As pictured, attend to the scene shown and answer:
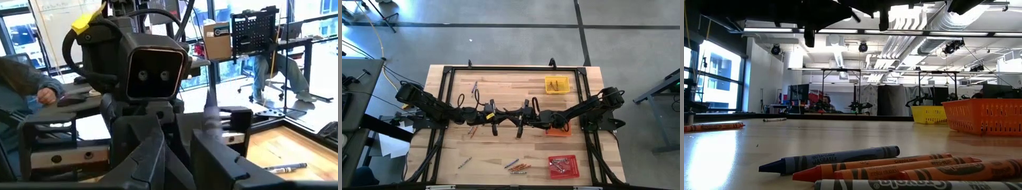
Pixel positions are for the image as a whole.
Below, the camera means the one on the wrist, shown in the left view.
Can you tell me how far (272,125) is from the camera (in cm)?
61.5

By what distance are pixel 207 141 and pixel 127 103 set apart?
9.8cm

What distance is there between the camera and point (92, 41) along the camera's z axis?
0.210 m

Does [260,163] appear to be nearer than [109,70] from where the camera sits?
No

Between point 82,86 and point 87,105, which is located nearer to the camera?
point 87,105

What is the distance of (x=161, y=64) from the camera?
0.166 meters

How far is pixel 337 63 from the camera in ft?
13.204

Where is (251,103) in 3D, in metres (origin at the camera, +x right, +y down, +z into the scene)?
(1.090, 0.119, 2.872)

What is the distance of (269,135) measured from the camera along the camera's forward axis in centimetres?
58.8

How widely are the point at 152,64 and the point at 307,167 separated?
1.477 ft

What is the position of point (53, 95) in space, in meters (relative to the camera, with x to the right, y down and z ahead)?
(-0.544, 0.001, 0.980)

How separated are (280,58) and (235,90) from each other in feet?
2.887

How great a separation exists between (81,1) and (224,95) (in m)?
2.307

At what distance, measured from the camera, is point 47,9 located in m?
2.467

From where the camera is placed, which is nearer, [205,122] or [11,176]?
[205,122]

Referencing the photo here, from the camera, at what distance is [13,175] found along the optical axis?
0.456 m

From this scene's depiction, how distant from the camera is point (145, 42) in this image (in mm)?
159
